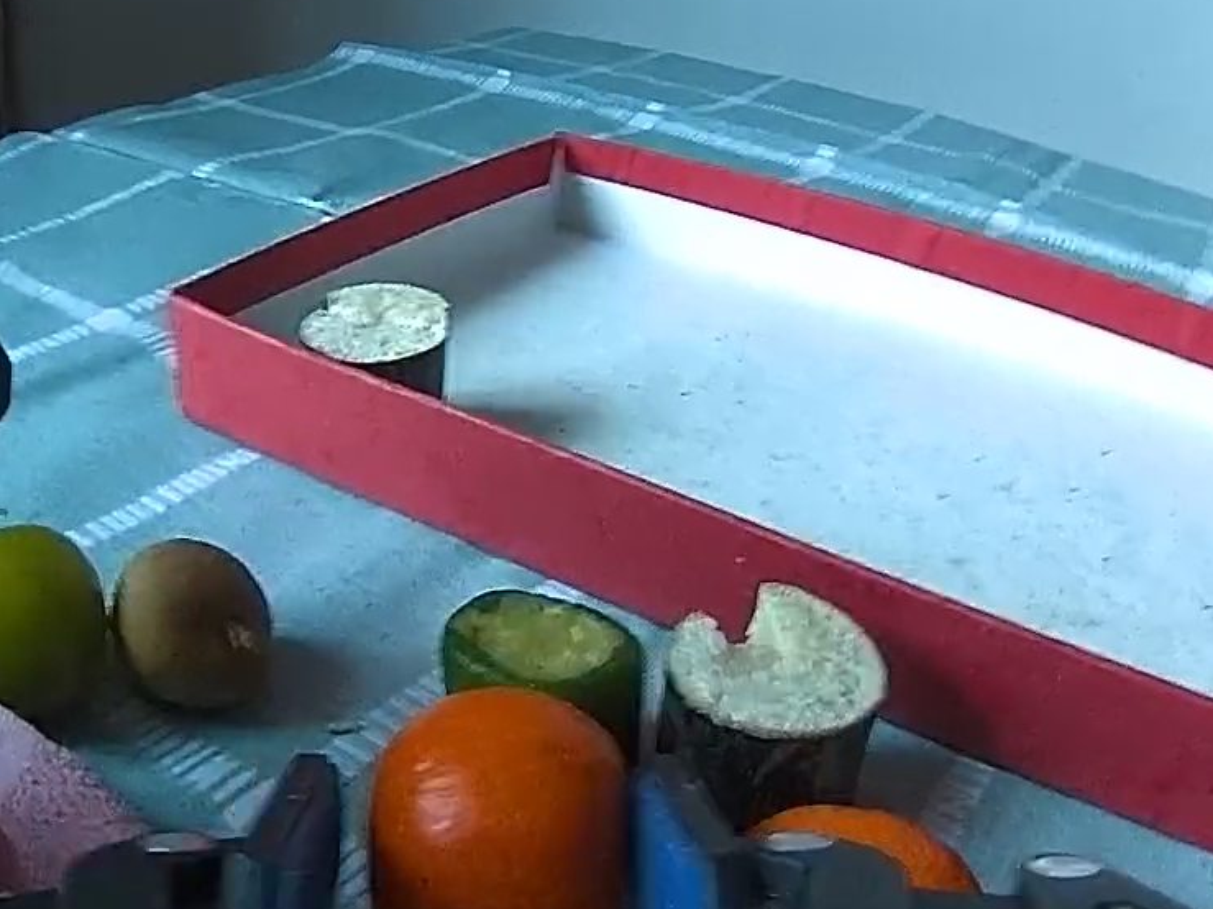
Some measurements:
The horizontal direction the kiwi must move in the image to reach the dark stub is right.
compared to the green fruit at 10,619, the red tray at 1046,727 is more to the right in this shot.
